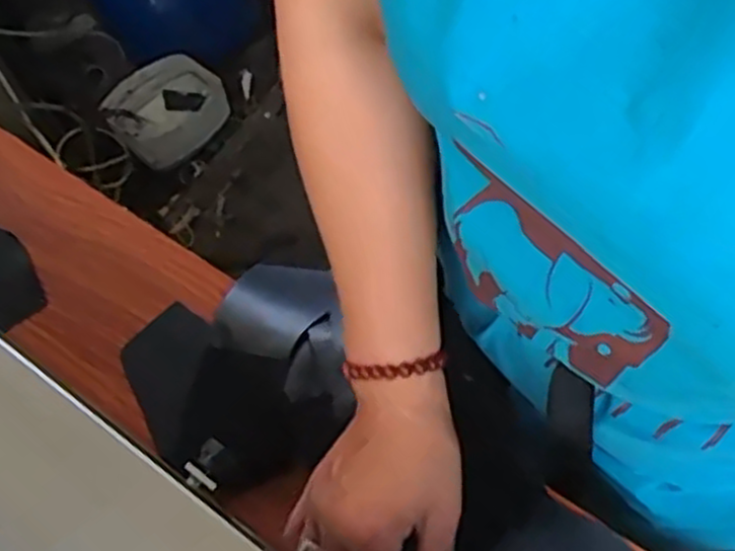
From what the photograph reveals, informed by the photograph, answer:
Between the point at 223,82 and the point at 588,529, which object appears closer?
the point at 588,529

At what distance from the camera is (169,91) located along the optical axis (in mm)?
1447

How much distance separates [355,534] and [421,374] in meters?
0.09

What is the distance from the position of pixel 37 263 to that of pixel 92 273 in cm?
4.3

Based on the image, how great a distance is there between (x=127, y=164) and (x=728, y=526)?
3.892 feet

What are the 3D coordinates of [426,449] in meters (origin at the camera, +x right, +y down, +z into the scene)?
(0.031, 0.092, 0.417)

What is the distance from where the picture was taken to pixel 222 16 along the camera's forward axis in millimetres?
1556

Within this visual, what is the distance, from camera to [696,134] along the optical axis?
0.18m

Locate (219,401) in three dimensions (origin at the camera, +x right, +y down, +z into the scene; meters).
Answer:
(-0.099, 0.084, 0.527)

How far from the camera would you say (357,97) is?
0.38 metres

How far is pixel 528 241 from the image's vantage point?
311 mm

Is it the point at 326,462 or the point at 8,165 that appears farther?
the point at 8,165

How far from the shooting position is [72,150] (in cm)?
136.4

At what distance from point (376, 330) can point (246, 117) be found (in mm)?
1150

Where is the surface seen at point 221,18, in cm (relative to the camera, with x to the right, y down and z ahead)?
(-28.7, -50.2, 155.5)

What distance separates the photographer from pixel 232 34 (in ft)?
5.31

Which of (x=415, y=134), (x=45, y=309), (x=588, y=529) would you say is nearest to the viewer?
(x=415, y=134)

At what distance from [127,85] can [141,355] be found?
1007 mm

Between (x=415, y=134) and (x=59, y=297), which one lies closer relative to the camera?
(x=415, y=134)

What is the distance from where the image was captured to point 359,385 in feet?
1.43

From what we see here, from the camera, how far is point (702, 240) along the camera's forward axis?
20.3 centimetres

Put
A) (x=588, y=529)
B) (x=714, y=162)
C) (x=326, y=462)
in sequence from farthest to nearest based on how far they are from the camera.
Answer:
(x=588, y=529)
(x=326, y=462)
(x=714, y=162)

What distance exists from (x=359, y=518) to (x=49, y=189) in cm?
40.0
